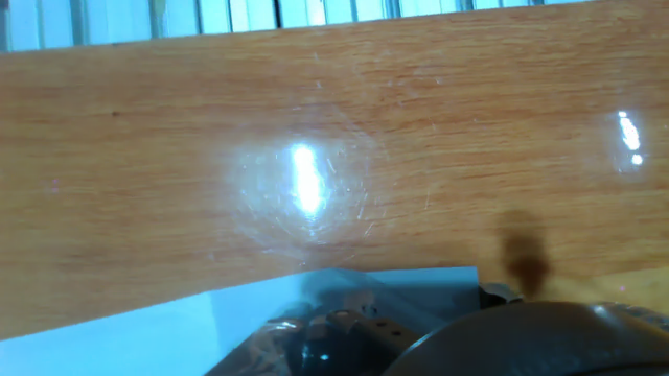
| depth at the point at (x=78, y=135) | 27 centimetres |
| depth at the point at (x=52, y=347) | 26 centimetres |
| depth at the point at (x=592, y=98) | 29 centimetres |
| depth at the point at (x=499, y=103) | 28 centimetres |
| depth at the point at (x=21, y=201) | 26 centimetres |
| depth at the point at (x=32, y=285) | 26 centimetres |
